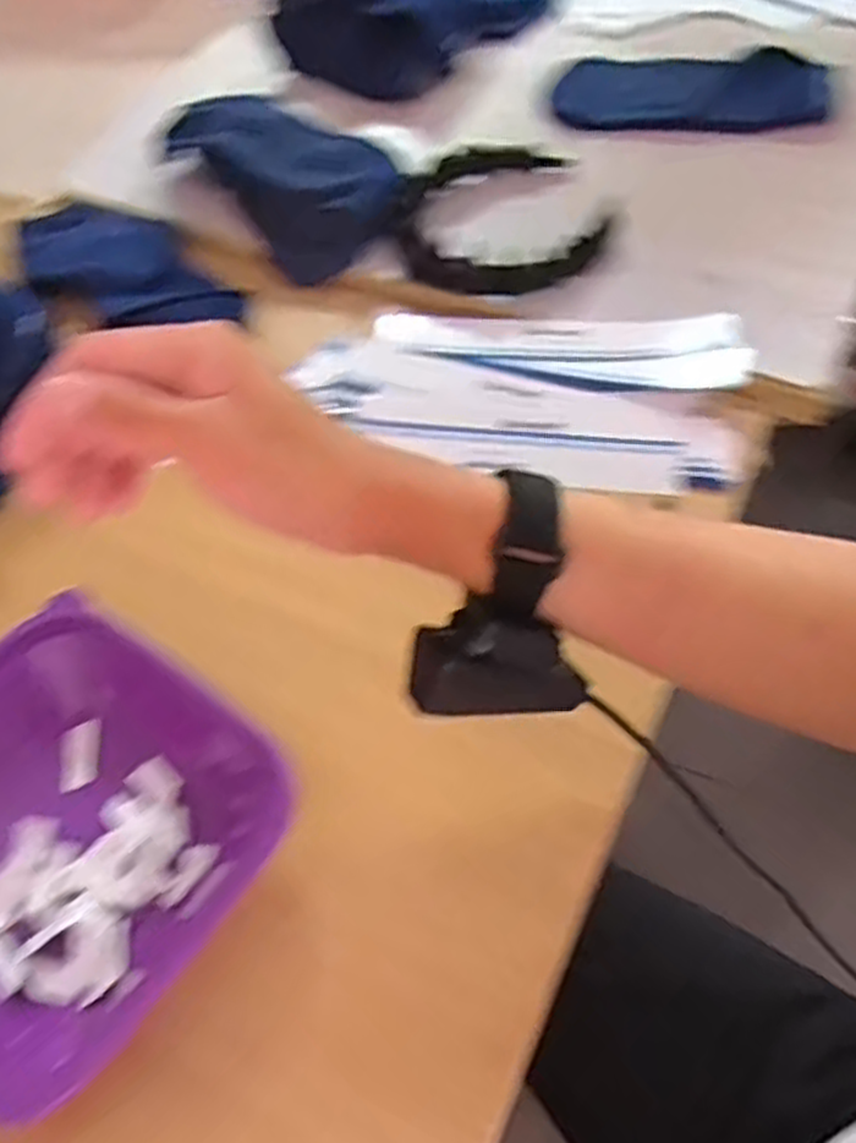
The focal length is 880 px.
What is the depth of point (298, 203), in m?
0.614
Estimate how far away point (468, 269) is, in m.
0.589
